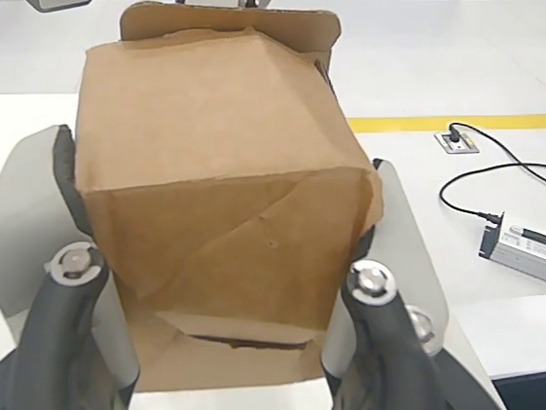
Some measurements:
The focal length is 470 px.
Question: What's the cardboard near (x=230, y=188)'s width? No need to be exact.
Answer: 6 centimeters

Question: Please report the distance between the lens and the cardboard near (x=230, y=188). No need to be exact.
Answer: 10 centimeters

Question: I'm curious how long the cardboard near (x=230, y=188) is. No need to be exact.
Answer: 11 centimeters

